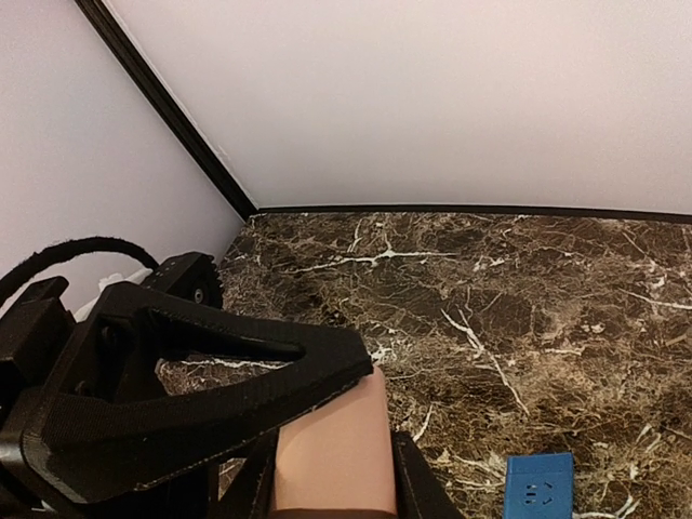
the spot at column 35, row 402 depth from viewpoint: 5.8 cm
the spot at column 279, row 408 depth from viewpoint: 7.7 cm
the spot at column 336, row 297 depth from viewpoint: 53.7 cm
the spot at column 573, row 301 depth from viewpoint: 37.3 cm
